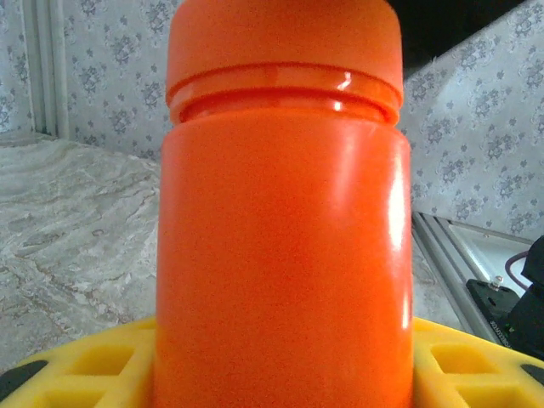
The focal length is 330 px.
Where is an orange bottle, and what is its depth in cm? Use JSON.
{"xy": [284, 280], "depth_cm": 5.1}
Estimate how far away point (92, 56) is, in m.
0.588
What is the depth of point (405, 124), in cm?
59.7
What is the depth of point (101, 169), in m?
0.516
